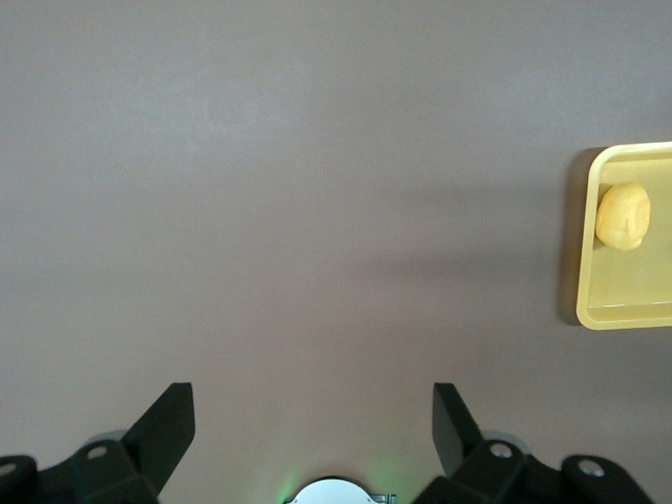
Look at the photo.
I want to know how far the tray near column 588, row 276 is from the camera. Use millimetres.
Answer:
569 mm
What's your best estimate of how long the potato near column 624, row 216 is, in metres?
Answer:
0.087 m
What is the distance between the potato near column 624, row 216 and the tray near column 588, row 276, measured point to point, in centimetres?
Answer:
9.8 cm
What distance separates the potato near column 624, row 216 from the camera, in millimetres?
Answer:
512 mm
